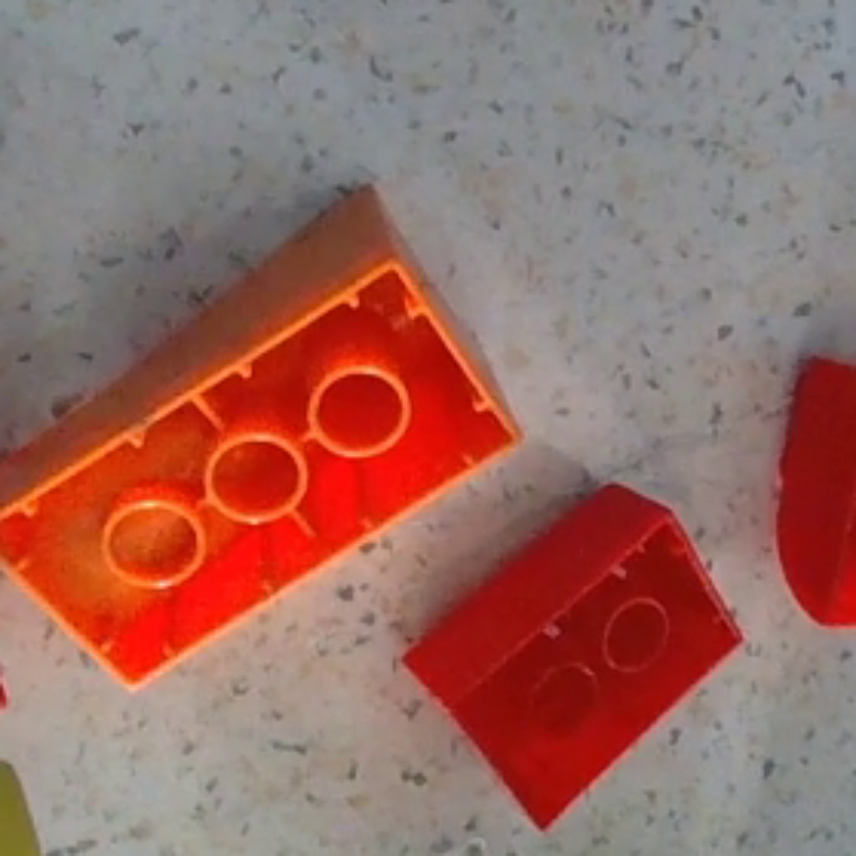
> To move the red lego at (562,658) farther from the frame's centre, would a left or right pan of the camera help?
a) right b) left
b
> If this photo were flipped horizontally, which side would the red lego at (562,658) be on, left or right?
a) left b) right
a
